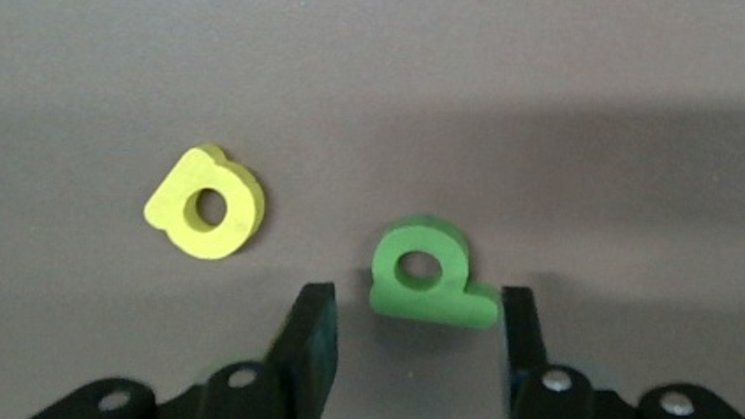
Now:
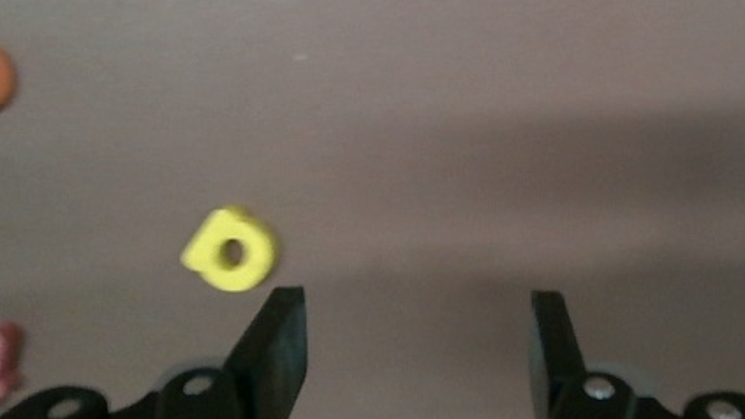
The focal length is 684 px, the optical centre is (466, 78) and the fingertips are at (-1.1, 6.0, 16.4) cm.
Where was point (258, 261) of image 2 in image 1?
[238, 220]
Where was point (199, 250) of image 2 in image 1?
[167, 202]
